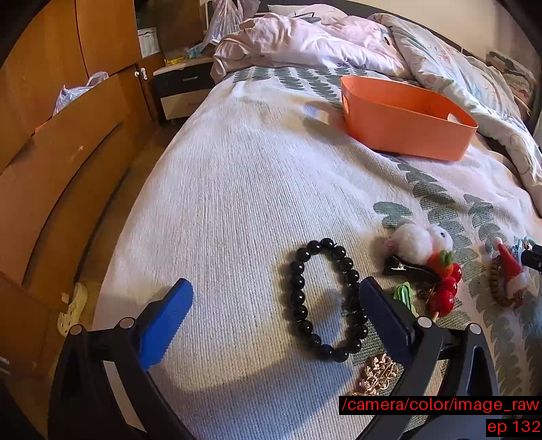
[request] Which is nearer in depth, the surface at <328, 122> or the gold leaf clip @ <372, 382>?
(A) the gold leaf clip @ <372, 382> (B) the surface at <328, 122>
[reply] A
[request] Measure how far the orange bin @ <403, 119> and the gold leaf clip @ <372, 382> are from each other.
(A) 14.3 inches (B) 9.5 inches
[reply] B
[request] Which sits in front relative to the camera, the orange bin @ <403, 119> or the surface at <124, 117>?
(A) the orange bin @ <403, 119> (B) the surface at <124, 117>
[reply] A
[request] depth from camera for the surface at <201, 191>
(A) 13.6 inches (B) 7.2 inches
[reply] B
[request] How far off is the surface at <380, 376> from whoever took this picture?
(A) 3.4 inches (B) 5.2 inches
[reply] A
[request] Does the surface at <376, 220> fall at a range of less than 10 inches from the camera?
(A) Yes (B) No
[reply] A
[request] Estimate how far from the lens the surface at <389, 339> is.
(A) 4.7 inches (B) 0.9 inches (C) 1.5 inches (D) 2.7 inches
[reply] D
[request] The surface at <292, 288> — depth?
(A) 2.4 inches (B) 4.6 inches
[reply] B
